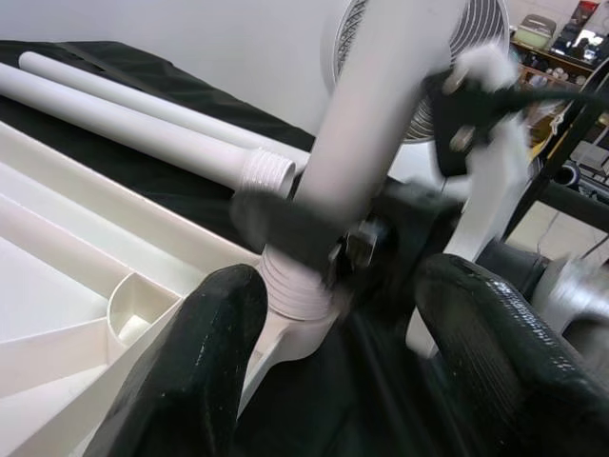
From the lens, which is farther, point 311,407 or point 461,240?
point 311,407

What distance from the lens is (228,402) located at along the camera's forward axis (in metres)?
0.070

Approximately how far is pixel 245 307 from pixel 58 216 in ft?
0.749

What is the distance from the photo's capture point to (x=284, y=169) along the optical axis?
332 millimetres

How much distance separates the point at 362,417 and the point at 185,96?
1.432 ft

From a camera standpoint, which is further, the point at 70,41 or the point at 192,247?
the point at 70,41

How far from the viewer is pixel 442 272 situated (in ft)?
0.289

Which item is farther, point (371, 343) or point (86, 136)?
point (86, 136)

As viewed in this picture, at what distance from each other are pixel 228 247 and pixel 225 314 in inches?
7.26

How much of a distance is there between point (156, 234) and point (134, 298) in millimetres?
54

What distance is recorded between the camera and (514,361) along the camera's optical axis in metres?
0.064

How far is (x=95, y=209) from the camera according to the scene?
0.265 metres

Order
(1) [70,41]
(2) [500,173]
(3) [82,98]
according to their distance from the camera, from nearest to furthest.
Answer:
1. (2) [500,173]
2. (3) [82,98]
3. (1) [70,41]

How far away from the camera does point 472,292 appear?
0.075 m

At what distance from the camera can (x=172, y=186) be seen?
0.341 m

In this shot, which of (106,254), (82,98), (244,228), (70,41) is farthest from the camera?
(70,41)

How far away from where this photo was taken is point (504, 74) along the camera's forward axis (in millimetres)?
136

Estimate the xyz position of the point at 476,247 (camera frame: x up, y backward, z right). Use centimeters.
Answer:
(-0.7, -14.6, 6.3)

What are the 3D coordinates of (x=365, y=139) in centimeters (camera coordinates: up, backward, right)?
(3.8, -16.3, 2.4)

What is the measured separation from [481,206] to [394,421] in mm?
142

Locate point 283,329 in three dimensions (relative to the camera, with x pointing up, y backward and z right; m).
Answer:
(-0.055, -0.213, -0.014)

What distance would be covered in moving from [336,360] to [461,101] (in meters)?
0.169

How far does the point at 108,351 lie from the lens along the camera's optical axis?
192 mm
